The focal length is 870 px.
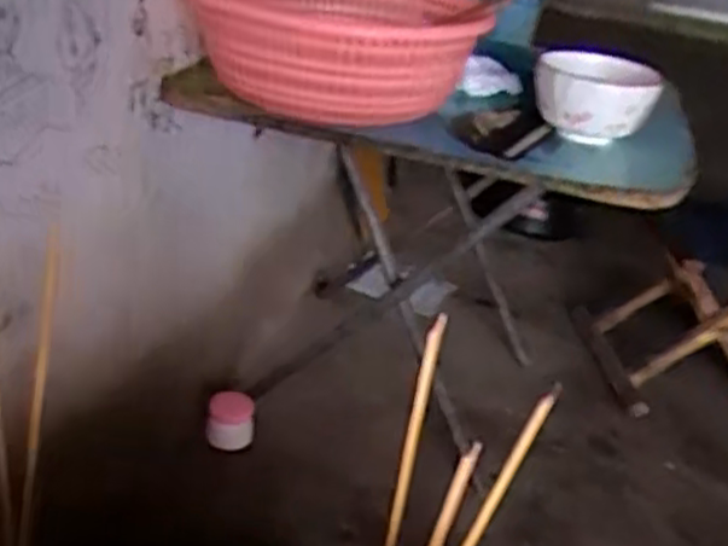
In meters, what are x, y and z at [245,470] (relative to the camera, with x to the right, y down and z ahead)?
(-0.155, 0.259, 1.137)

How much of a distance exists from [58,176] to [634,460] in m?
0.873

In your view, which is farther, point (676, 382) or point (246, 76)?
point (676, 382)

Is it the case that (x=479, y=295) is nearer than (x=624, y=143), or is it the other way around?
(x=624, y=143)

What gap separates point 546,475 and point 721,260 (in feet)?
1.852

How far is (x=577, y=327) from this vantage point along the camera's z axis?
1.589 meters

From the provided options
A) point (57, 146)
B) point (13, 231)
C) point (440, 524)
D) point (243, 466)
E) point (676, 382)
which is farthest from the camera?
point (676, 382)

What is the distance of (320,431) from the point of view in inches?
44.73

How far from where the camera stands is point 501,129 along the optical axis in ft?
3.262

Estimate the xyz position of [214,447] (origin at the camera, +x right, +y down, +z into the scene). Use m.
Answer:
(-0.197, 0.229, 1.136)

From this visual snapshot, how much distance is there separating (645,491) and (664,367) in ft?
0.877

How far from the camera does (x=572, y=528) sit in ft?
3.734

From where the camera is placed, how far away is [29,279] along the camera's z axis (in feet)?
2.670

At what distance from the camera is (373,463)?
1135mm

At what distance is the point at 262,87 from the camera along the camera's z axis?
37.39 inches

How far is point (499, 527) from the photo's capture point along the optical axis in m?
1.116

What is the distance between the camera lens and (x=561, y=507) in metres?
1.173

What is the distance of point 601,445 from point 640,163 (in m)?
0.421

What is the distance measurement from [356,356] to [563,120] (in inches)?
15.44

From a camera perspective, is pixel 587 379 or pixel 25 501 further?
pixel 587 379

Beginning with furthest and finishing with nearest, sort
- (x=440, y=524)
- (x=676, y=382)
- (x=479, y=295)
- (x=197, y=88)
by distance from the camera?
(x=479, y=295), (x=676, y=382), (x=197, y=88), (x=440, y=524)

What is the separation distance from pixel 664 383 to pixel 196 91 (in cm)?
87.3

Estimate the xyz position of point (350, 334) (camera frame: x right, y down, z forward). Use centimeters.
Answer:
(-1.7, 7.7, 110.1)
